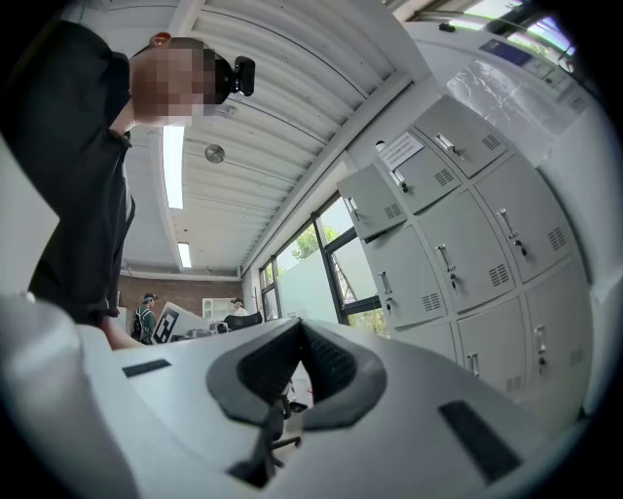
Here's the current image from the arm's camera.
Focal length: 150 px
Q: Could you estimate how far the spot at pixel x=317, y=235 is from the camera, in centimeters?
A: The camera is 223.9 cm from the spot at pixel x=317, y=235.
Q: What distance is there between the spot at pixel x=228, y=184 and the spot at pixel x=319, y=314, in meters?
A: Just about 2.311 m.
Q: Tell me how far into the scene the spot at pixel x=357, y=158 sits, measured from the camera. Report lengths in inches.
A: 56.5 in from the camera.
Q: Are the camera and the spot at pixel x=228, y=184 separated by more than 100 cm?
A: Yes
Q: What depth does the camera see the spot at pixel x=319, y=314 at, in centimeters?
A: The camera is 213.1 cm from the spot at pixel x=319, y=314.
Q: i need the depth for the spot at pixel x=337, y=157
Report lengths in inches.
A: I'd say 64.5 in.
